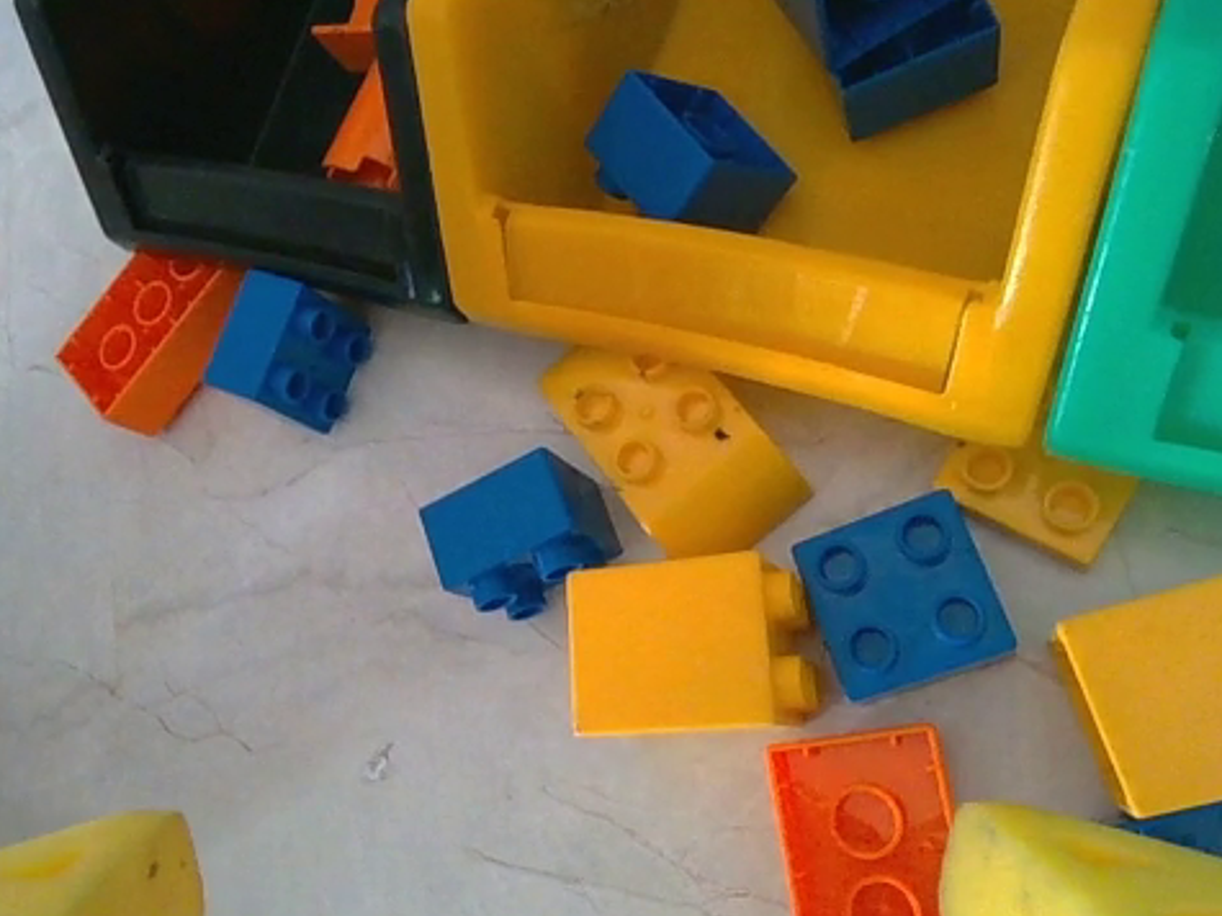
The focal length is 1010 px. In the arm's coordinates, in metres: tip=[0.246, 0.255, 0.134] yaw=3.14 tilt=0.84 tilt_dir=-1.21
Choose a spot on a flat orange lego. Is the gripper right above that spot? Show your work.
Flat orange lego: at (865, 886)
Spot straight below the gripper: (782, 827)
Gap right in the picture ≈ 0.014 m
Gap up in the picture ≈ -0.011 m
Picture right, in the arm's axes = (cos(yaw), sin(yaw)) = (cos(3.14), sin(3.14)) = (-1.000, 0.002)
Picture up, in the arm's axes = (-sin(yaw), cos(yaw)) = (-0.002, -1.000)
Move = gap right * picture right + gap up * picture up = 0.014 * (-1.000, 0.002) + (-0.011) * (-0.002, -1.000) = (-0.014, 0.011) m
Goal = tip + move = (0.246, 0.255) + (-0.014, 0.011) = (0.232, 0.266) m
Distance to move = sqrt((-0.014)^2 + 0.011^2) = 0.018 m
Lined up (within 0.02 m)? 0.018 < 0.02, so yes
